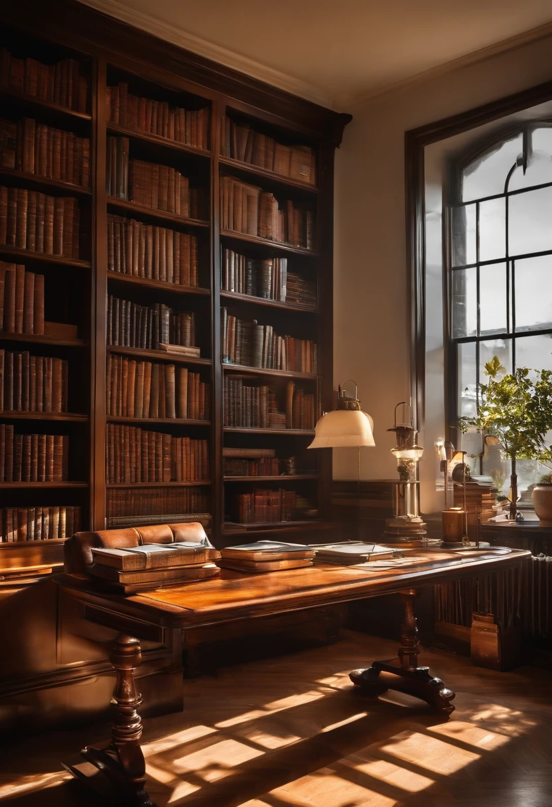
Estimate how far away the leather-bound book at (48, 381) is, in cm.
355.9
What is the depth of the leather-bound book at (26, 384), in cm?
347.7
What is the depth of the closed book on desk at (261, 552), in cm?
264.1
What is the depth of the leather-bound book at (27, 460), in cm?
346.6
